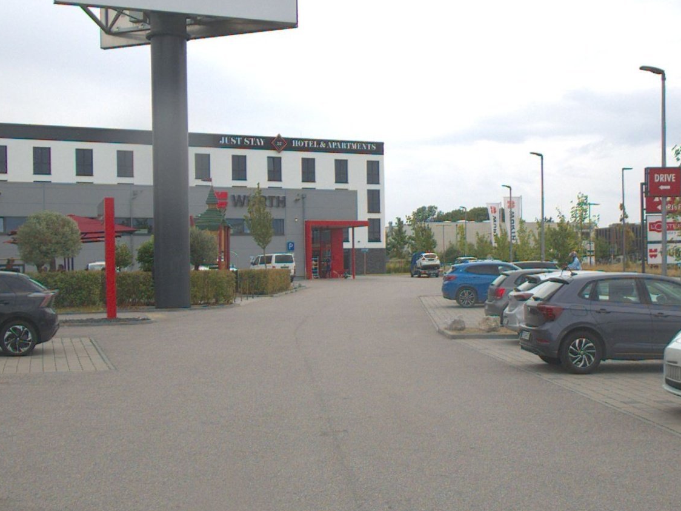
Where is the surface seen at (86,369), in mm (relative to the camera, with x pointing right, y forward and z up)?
(-4043, 15611, -1730)

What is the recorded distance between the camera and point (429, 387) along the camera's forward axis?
12.8 meters

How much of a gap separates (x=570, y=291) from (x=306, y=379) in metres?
4.19

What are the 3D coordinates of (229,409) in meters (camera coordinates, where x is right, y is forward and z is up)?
(-1.23, 10.92, -1.64)

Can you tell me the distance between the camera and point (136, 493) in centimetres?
683

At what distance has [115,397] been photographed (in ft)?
39.0

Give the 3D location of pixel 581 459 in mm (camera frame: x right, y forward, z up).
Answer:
(1963, 7918, -1584)

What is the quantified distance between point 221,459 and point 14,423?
2.99m

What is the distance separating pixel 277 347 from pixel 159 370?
14.6 ft

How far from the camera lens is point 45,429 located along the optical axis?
31.4 feet

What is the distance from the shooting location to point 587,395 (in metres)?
12.0

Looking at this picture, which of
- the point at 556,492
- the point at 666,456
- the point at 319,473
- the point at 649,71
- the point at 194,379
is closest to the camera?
the point at 556,492

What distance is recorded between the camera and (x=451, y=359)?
1686 centimetres

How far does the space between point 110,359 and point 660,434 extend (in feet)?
35.3

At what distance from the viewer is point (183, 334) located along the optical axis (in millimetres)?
23189

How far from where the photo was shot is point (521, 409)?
10.8m

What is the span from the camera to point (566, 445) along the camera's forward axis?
8.61 meters

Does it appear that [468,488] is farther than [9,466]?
No

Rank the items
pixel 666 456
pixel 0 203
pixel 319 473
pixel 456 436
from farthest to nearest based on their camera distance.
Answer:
pixel 0 203, pixel 456 436, pixel 666 456, pixel 319 473

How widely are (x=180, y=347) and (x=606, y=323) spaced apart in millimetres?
8956

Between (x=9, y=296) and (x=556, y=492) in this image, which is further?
(x=9, y=296)

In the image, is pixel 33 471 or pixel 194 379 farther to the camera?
pixel 194 379

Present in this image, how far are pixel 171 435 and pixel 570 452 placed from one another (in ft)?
12.0
